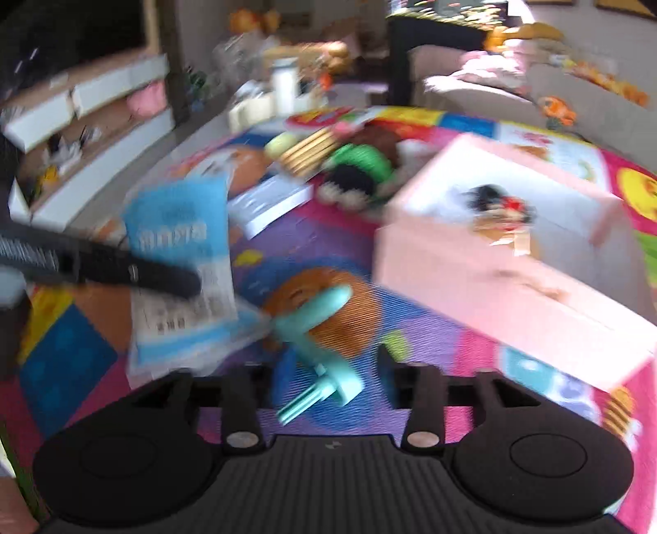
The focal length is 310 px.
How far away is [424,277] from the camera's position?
18.0 centimetres

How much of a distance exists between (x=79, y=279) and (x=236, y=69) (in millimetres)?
1015

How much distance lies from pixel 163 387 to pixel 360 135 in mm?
289

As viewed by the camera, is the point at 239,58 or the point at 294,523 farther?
the point at 239,58

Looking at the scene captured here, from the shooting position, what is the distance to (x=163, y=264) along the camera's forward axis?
127 millimetres

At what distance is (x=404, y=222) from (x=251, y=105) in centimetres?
68.3

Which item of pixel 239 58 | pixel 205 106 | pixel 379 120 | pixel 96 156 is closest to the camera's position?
pixel 379 120

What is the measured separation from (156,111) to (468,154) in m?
2.574

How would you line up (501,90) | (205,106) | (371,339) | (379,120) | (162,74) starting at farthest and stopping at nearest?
(205,106)
(162,74)
(501,90)
(379,120)
(371,339)

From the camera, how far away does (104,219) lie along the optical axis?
0.988 ft

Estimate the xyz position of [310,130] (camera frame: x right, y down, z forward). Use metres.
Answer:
(-0.035, -0.228, 0.435)

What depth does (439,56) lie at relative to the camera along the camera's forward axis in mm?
1542

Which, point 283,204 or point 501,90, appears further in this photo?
point 501,90

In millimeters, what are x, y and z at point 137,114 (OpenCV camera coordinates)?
(-1548, -1292, 1801)

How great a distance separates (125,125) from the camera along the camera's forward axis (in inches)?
68.47

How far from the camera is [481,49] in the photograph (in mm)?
1517

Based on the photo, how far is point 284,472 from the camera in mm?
47

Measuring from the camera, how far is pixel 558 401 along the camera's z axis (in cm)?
14.2

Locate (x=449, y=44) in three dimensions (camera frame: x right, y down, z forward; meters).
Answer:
(0.822, -1.644, 1.568)

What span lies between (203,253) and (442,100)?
1506 millimetres

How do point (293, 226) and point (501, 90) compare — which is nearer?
point (293, 226)

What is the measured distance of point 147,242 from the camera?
135mm

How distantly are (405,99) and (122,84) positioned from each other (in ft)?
6.662
